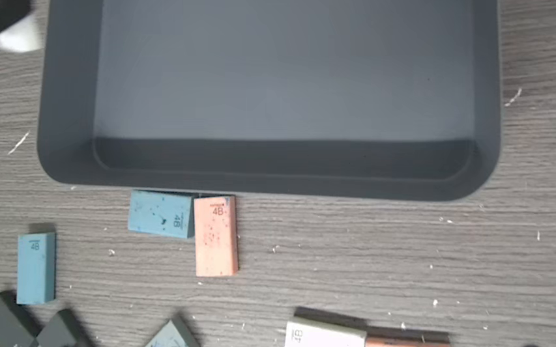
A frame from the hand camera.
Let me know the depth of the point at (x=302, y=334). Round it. 26 cm
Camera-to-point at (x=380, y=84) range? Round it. 25 cm
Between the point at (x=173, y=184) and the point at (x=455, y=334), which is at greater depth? the point at (x=173, y=184)
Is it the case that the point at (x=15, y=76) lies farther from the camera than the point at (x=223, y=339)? yes
